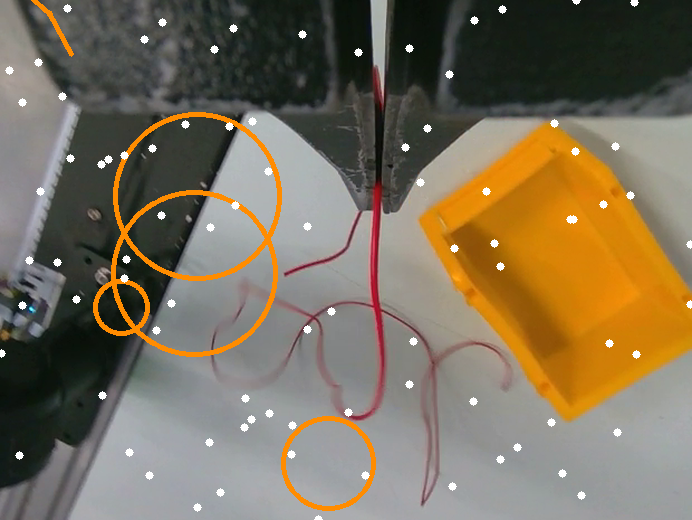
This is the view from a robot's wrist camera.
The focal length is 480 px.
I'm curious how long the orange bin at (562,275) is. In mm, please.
181 mm

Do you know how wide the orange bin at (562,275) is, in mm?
119 mm

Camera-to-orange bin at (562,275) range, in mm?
395 mm

